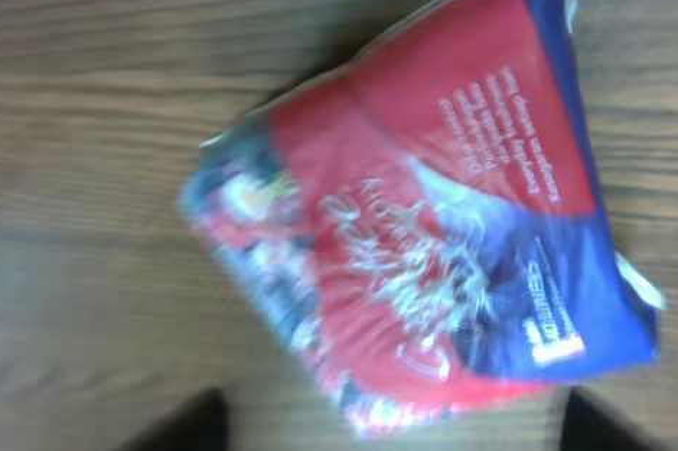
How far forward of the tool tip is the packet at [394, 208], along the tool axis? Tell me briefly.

54 millimeters from the fingertips.

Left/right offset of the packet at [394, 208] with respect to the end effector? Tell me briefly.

Close to 3 millimeters to the right.

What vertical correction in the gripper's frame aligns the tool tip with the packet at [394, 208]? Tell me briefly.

Shift 24 millimeters up.

